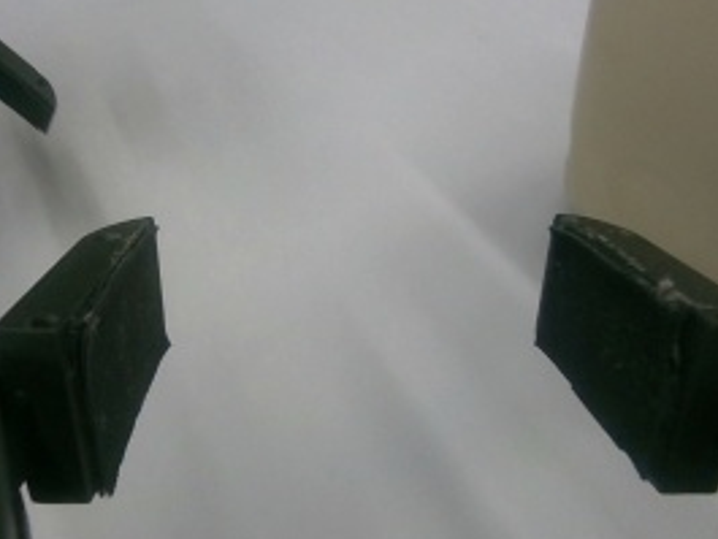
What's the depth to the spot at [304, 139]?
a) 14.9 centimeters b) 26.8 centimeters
b)
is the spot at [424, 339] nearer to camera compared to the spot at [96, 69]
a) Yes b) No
a)
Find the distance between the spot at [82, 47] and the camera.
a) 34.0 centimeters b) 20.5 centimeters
a)
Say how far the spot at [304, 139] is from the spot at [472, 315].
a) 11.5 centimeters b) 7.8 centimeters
a)
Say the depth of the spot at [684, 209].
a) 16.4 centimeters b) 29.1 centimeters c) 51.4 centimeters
a)
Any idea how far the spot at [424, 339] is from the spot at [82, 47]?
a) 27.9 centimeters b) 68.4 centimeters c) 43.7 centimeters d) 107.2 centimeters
a)
